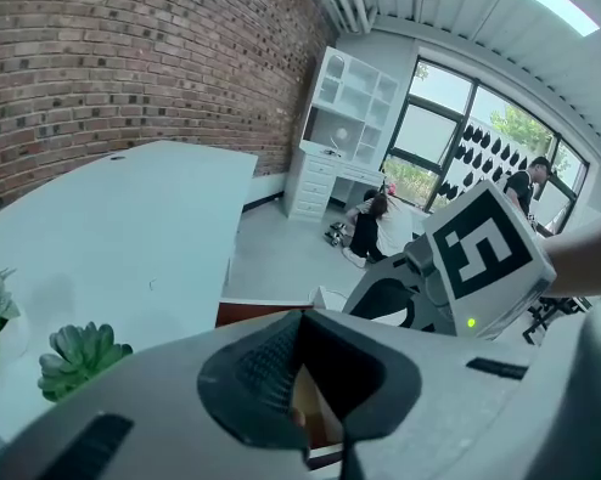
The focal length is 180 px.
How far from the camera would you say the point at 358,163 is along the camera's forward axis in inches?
82.30

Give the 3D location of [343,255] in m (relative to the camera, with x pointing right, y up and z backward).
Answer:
(0.413, -0.155, -1.744)

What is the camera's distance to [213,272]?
24.8 centimetres

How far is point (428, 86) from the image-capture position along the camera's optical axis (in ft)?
5.94

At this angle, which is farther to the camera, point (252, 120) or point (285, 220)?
point (285, 220)

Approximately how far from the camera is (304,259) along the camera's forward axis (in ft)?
5.10

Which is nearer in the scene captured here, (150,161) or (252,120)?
(150,161)

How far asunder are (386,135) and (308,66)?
4.305 feet

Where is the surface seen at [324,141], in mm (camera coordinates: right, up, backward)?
(346, 1415, -2409)

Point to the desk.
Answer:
(116,240)

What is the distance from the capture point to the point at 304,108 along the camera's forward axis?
1.92 meters

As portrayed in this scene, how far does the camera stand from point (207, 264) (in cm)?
25.6

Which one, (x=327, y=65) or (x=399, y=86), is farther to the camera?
(x=399, y=86)

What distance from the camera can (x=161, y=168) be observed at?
19.92 inches

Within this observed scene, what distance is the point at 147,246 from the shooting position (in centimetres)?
24.0

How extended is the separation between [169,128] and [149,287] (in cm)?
115.0

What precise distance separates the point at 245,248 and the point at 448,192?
9.638 ft

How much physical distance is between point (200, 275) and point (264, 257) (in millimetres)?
1223
